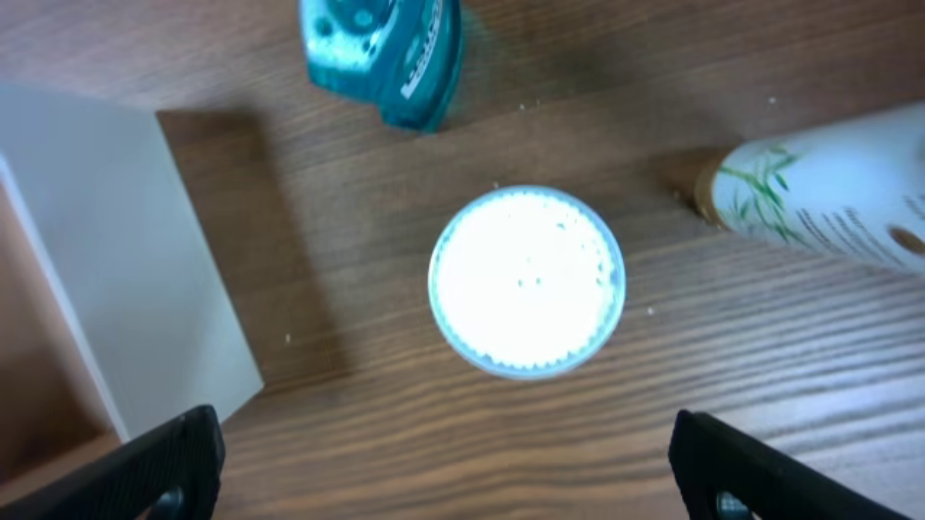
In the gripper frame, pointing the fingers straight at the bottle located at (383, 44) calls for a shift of 2.2cm to the left and 7.2cm up.
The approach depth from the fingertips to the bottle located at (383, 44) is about 7.8cm.
